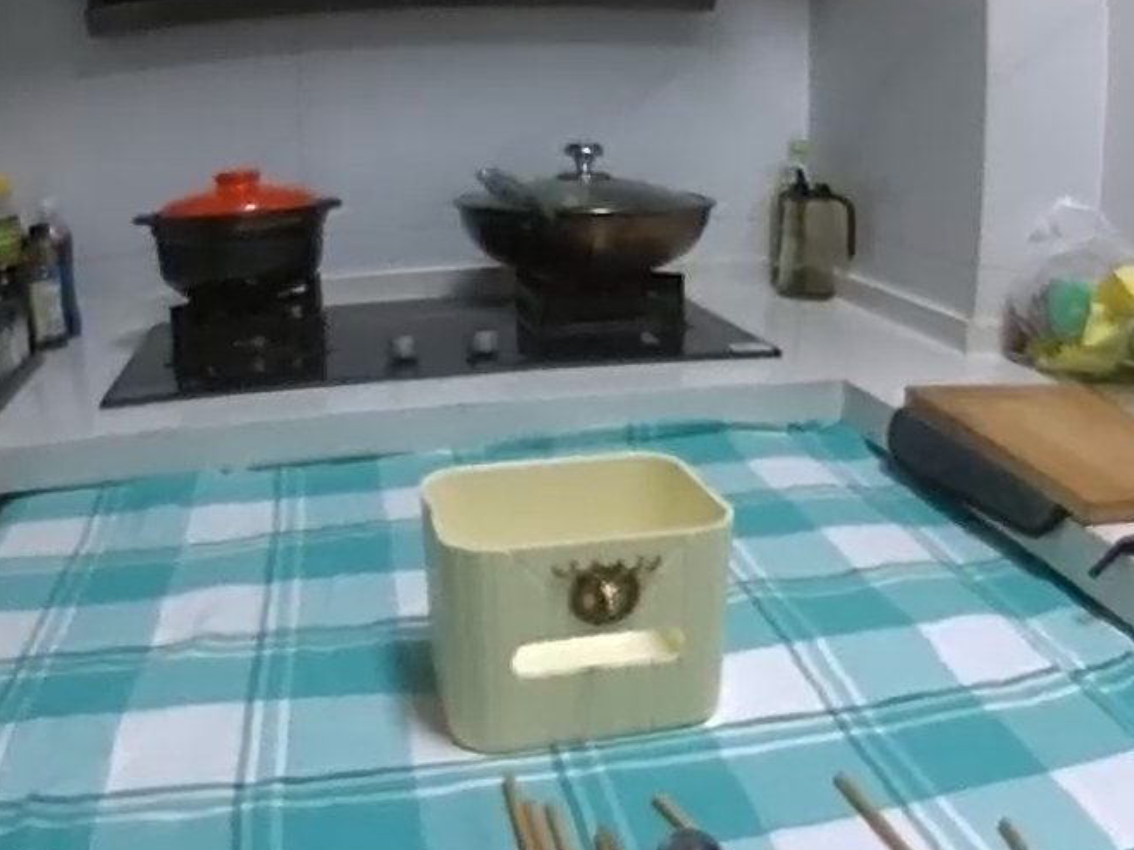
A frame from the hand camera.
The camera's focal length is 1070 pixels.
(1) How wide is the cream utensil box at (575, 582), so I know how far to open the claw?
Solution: 16.1 cm.
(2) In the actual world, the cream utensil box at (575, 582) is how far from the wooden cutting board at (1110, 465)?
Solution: 51.0 cm.
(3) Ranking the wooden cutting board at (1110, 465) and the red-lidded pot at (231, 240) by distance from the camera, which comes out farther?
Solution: The red-lidded pot.
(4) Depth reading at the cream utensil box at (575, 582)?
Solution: 55.1 cm.
